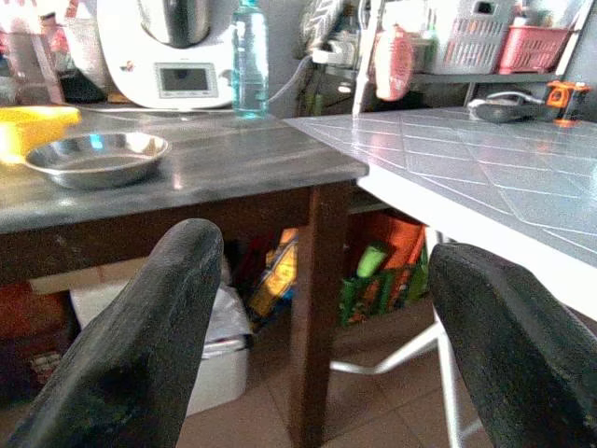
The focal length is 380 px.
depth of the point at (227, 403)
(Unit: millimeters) 979mm.
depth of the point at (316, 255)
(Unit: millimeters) 596mm.
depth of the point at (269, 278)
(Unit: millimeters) 994mm.
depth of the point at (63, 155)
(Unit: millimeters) 465mm.
